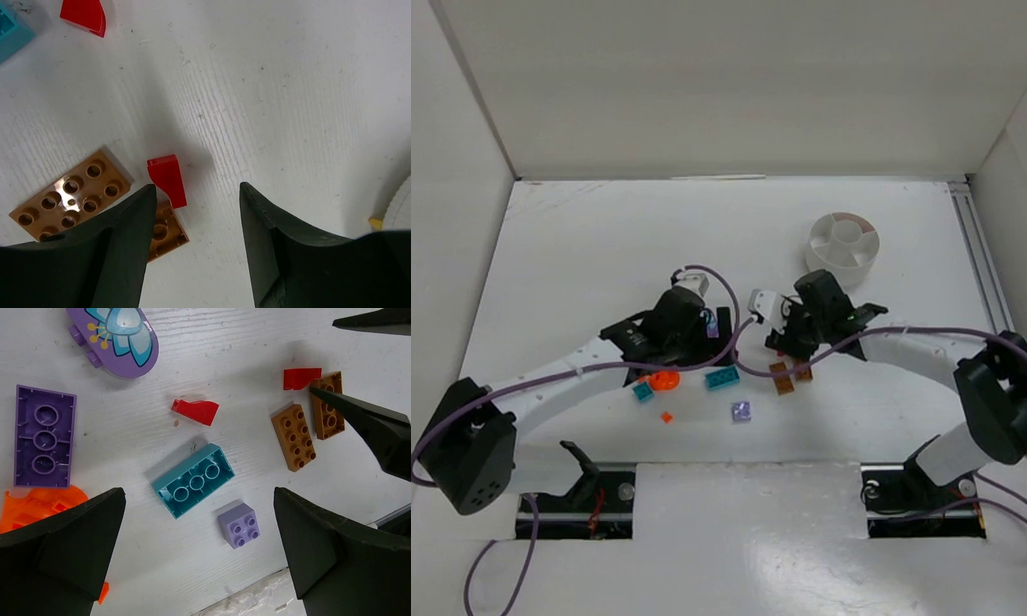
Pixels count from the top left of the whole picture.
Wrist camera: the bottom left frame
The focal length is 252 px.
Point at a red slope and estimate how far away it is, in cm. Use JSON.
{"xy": [196, 411], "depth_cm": 20.0}
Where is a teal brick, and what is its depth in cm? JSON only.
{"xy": [192, 480], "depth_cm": 21.3}
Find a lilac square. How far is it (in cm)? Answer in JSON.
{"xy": [239, 526], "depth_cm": 23.7}
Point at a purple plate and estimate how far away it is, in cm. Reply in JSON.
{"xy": [43, 436], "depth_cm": 16.0}
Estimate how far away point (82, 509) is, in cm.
10.7
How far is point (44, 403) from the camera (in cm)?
15.5
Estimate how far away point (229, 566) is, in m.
0.28
